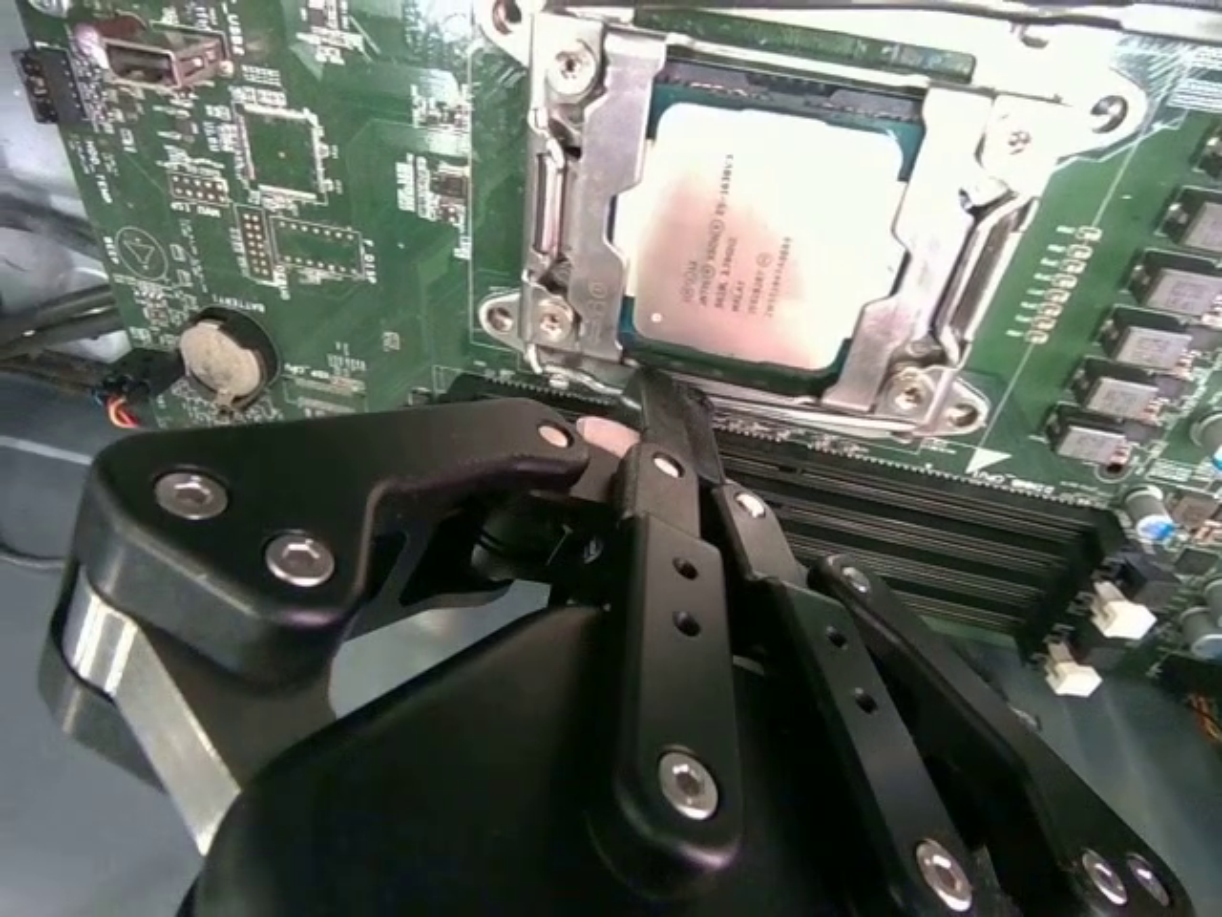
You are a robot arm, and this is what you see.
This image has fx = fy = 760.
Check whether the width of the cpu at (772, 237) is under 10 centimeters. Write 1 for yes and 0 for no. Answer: 1
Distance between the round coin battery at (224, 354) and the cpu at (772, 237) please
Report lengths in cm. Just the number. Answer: 12.6
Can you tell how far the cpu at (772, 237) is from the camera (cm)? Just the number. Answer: 12.9
